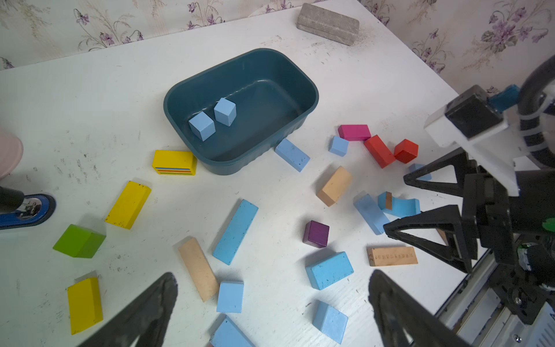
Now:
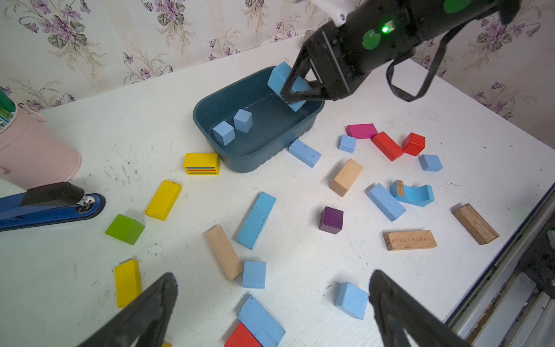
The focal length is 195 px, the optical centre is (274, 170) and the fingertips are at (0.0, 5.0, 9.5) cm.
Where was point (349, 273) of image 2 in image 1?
[329, 290]
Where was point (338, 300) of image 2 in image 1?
[317, 321]
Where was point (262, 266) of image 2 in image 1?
[240, 286]
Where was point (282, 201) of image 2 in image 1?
[265, 210]
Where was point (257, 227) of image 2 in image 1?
[237, 241]
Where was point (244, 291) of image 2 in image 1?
[219, 312]
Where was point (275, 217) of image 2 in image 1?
[256, 228]
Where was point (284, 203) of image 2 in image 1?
[267, 212]
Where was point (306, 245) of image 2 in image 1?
[288, 260]
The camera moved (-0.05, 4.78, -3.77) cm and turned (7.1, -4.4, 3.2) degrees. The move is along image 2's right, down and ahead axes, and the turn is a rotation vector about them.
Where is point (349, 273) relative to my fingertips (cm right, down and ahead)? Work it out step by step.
In image 1: (329, 290)
Lens distortion: small
With the camera's turn undone = (329, 290) rotated by (-7.1, 4.4, -3.2) degrees = (360, 326)
Shift in y = 326 − 273 = 53 px
Pixels from centre = 326 − 170 = 156 px
Depth = (focal length × move down − pixels from centre × move ahead) / shift = (195 × 4.78 − 156 × (-3.77)) / 53 = (932.1 − (-588.12)) / 53 = 1520.22 / 53 = 28.7 cm
Right of the camera ≈ 11.0 cm
Down from the camera ≈ 14.1 cm
From the fingertips = (right, down, depth) − fingertips = (11.0, 14.1, 28.7) − (0.0, 5.0, 9.5) = (11.0, 9.1, 19.2) cm
Between the fingers? no
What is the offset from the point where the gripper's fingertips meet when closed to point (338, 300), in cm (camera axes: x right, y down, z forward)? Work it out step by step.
In image 1: (317, 321)
Lens distortion: small
With the camera's turn undone = (317, 321) rotated by (-7.1, 4.4, -3.2) degrees = (349, 365)
Shift in y = 365 − 300 = 65 px
Pixels from centre = 365 − 170 = 195 px
Depth = (focal length × move down − pixels from centre × move ahead) / shift = (195 × 4.78 − 195 × (-3.77)) / 65 = (932.1 − (-735.15)) / 65 = 1667.25 / 65 = 25.6 cm
Right of the camera ≈ 8.5 cm
Down from the camera ≈ 15.9 cm
From the fingertips = (right, down, depth) − fingertips = (8.5, 15.9, 25.6) − (0.0, 5.0, 9.5) = (8.5, 10.9, 16.1) cm
Between the fingers? no
